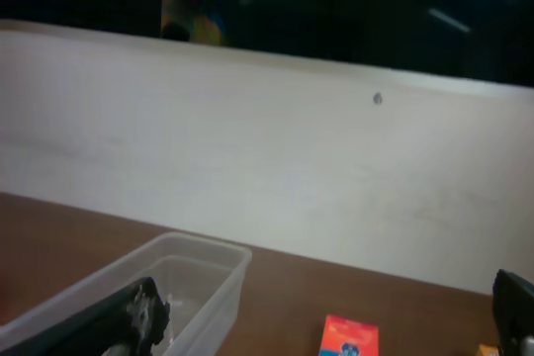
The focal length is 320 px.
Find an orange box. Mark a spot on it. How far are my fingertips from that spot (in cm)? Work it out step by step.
Where the fingertips would meet: at (312, 294), depth ≈ 9.5 cm
Orange box: at (348, 339), depth ≈ 38.3 cm
Ahead = object depth − fingertip depth = 38.3 − 9.5 = 28.8 cm
Right of the fingertips ≈ 4.2 cm
Down from the fingertips ≈ 16.0 cm
Straight-line distance = √(ahead² + right² + down²) = √(28.8² + 4.2² + 16.0²) = 33.2 cm
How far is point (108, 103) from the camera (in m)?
0.681
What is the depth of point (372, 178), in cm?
61.9
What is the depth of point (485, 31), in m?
0.564
